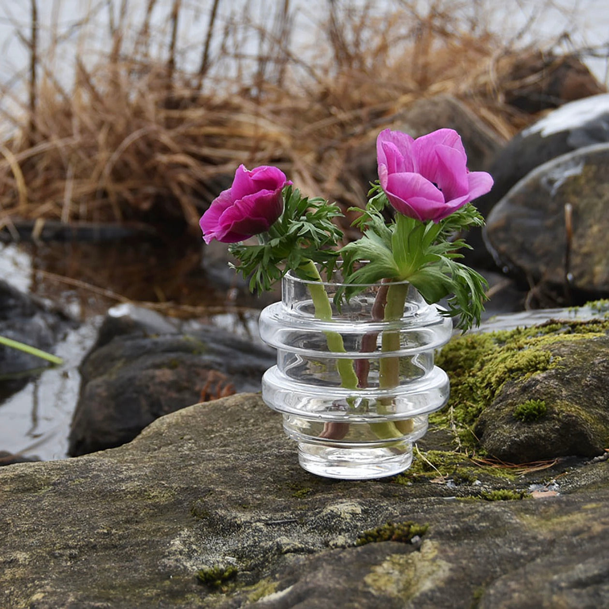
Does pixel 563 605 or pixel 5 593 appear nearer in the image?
pixel 563 605

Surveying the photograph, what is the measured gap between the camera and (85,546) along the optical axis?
4.46 feet

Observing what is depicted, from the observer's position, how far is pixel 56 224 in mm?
6777

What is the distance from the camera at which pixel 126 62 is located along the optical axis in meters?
6.58

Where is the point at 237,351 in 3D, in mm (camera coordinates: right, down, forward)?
(-312, 218, 3564)

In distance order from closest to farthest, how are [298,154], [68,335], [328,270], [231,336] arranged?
[328,270], [231,336], [68,335], [298,154]

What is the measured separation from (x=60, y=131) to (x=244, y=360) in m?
4.43

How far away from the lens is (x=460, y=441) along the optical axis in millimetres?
1726

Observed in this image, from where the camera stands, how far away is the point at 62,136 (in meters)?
7.04

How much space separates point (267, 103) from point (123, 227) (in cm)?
170

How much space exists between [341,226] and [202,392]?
3030mm

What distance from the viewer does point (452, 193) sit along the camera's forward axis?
1350 mm

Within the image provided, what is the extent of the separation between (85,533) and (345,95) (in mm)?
5560

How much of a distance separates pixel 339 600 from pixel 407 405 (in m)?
0.54

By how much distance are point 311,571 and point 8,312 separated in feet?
11.9

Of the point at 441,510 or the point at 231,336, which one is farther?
the point at 231,336

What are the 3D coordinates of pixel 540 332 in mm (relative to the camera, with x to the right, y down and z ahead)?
(647, 78, 2115)

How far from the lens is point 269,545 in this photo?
1278mm

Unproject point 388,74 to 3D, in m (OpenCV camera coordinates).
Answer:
(0.73, -2.01, 6.71)

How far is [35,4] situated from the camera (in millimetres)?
6379

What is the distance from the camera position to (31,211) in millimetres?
6984

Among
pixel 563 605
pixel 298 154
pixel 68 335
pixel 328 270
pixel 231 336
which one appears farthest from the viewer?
pixel 298 154

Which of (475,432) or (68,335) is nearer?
(475,432)
